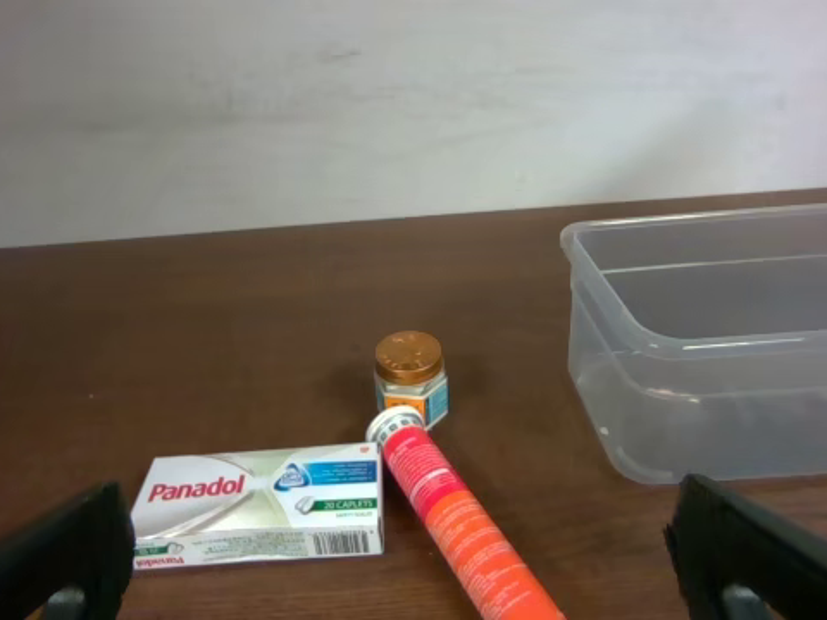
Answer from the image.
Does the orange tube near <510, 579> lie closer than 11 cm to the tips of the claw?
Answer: Nope.
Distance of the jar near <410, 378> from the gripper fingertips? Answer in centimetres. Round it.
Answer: About 22 cm straight-line.
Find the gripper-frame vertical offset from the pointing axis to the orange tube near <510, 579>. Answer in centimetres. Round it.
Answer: It's 12 cm down.
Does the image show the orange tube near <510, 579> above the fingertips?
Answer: Nope.
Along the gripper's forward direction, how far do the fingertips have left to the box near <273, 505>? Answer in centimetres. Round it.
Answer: About 13 cm, forward only.
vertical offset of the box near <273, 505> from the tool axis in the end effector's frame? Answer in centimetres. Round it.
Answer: You'd move 13 cm down.
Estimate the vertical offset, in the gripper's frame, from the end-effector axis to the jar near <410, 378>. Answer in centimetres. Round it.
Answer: The gripper should go 10 cm down.
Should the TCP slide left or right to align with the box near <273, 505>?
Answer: It's left for the box near <273, 505>.
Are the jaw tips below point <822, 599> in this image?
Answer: Nope.
